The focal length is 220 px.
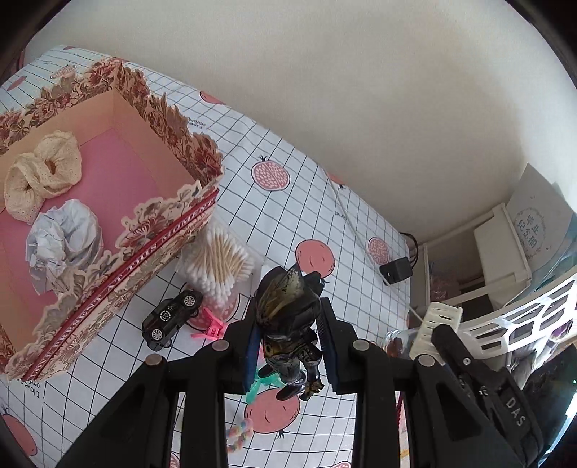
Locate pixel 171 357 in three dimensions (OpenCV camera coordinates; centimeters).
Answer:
(-11.3, 10.7, 17.5)

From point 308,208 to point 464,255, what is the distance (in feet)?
1.783

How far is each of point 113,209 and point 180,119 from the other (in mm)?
130

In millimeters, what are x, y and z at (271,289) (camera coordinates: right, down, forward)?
(-7, 19, 98)

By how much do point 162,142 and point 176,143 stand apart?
2.7 centimetres

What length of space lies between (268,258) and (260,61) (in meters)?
0.374

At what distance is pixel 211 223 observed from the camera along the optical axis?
223mm

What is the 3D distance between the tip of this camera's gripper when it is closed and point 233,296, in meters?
0.119

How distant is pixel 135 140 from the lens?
0.192 metres

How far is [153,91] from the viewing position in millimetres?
267

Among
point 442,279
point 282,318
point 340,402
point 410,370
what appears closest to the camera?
point 410,370

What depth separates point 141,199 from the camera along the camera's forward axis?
208 mm

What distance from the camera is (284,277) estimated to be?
9.8 cm

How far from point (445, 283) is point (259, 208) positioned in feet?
2.055

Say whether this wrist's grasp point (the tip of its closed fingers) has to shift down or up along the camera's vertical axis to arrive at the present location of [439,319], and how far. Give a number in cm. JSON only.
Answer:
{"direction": "down", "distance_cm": 2.3}

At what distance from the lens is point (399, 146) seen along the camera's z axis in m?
0.383

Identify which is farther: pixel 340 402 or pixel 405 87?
pixel 405 87

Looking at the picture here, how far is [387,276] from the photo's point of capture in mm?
380

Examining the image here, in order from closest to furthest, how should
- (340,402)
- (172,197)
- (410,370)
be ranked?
(410,370) → (172,197) → (340,402)

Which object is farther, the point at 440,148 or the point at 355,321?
the point at 440,148

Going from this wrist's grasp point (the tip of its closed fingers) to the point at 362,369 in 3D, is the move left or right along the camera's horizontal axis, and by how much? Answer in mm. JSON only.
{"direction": "right", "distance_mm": 27}

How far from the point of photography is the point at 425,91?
0.268 metres

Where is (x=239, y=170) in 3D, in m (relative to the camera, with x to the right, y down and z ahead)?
(-0.069, -0.111, 0.302)

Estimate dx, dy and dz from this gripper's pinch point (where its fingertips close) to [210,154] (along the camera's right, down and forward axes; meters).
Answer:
(-0.057, -0.104, 0.018)

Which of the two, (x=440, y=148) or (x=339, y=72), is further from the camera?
(x=440, y=148)

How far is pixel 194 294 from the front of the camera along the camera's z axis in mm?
185

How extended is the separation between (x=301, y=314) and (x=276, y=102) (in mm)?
434
